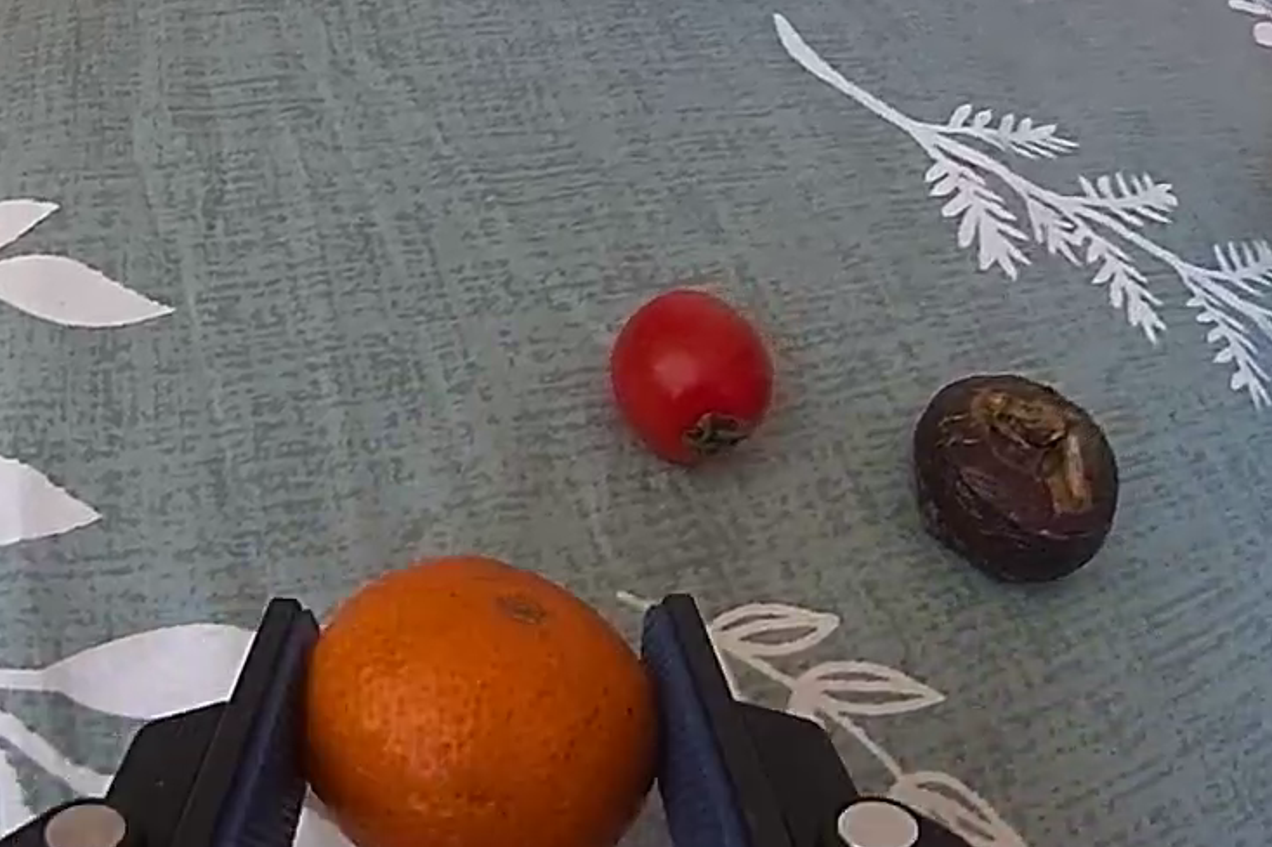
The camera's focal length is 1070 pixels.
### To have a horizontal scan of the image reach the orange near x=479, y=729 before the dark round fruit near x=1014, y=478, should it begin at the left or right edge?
Left

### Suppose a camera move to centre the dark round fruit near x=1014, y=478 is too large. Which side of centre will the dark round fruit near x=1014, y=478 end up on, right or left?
Left

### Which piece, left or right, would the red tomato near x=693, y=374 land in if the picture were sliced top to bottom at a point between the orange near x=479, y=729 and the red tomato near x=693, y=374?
Right

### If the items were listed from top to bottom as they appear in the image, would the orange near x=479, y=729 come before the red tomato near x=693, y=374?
No

